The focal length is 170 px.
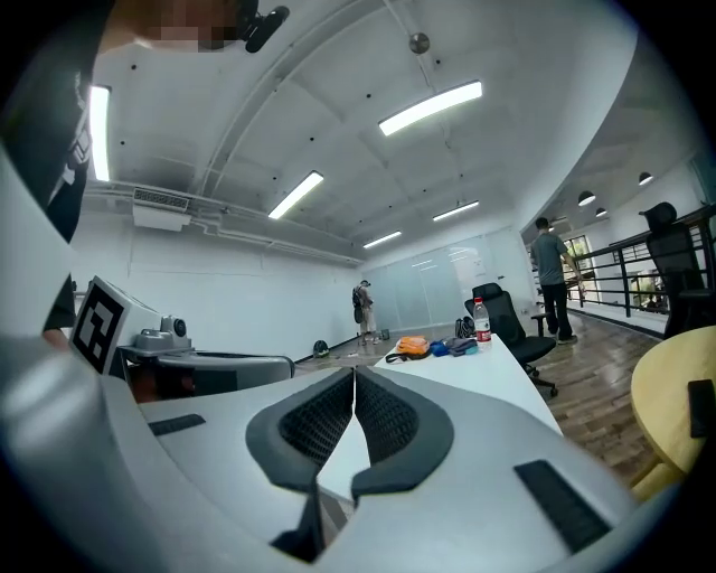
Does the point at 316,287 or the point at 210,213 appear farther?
the point at 316,287

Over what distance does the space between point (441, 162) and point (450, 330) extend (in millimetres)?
4218

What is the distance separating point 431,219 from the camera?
532.4cm

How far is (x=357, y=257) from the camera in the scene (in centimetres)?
625.5

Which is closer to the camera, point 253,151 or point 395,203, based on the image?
point 253,151

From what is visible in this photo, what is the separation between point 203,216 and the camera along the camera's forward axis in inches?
90.41

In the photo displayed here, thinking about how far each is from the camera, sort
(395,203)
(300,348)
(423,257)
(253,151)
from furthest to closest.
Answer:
(423,257) → (395,203) → (300,348) → (253,151)

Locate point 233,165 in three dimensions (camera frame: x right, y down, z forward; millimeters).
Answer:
(-2117, -2048, 2204)

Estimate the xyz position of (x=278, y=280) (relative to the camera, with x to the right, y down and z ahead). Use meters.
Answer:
(-1.921, -0.065, 3.999)

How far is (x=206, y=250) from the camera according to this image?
2768 millimetres

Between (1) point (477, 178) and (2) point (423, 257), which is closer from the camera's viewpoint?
(1) point (477, 178)

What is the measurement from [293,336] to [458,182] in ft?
19.790

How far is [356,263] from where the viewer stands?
6.615 meters

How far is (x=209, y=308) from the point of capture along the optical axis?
2.637 m

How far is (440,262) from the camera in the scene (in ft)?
16.549

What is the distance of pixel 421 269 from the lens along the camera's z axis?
5361 millimetres

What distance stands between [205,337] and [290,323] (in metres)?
1.926

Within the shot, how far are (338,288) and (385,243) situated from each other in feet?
8.057

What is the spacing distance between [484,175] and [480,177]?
0.143m

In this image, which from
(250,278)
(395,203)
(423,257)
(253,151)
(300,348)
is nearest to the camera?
(253,151)

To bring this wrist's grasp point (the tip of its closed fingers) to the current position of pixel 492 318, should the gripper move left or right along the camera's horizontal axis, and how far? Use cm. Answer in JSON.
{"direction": "right", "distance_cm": 147.2}

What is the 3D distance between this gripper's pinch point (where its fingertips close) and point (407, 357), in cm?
80.6

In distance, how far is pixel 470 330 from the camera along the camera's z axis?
298.3cm

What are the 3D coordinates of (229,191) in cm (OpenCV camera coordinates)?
(-254.9, -185.4, 273.8)

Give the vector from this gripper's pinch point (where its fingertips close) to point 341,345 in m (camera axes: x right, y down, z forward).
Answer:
(-0.420, 1.917, 5.051)

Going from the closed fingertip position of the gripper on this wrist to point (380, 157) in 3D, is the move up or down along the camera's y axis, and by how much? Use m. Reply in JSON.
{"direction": "up", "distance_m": 2.613}

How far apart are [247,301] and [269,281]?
2.362 ft
